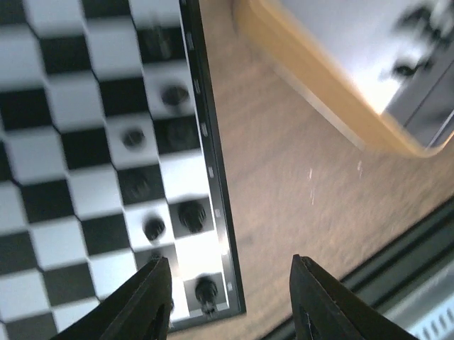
The true width of the black pawn at 191,212 is 0.02 metres.
The depth of the black pawn at 191,212 is 0.21 metres.
A string stretched from the black pawn at 191,212 to the board at 112,176 would measure 0.06 metres.
